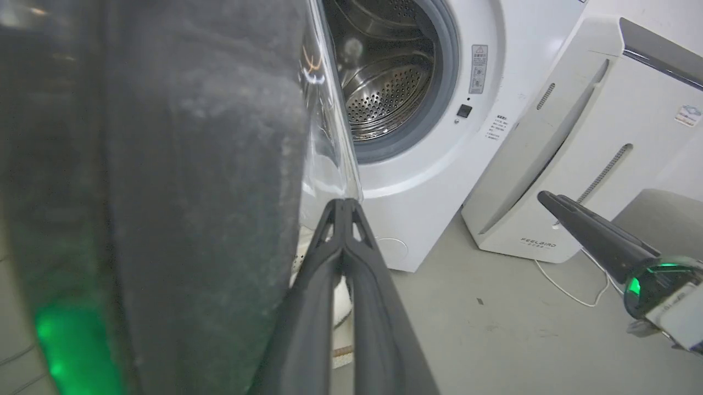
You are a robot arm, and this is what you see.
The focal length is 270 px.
**Question:** Locate a white appliance and estimate the distance from the camera (metres).
**Answer:** (576, 165), 0.725 m

**Question:** Are the camera and pixel (445, 35) separated by more than 0.2 m? True or false?
**Answer:** True

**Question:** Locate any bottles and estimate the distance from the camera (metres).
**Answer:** No bottles in view, so I can't say.

